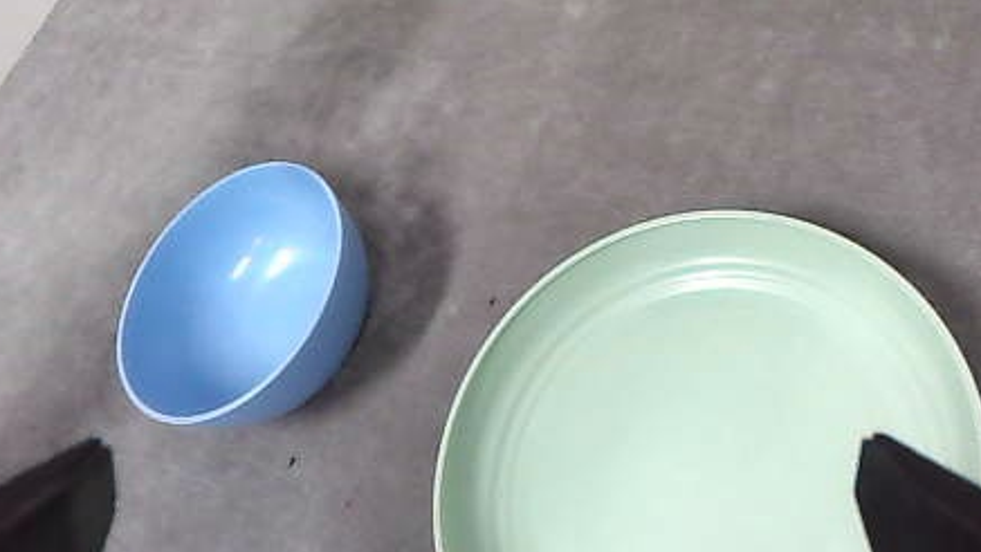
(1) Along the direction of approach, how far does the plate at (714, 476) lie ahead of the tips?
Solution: 20.5 cm
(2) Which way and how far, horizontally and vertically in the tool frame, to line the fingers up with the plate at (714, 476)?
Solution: right by 8.3 cm; down by 14.5 cm
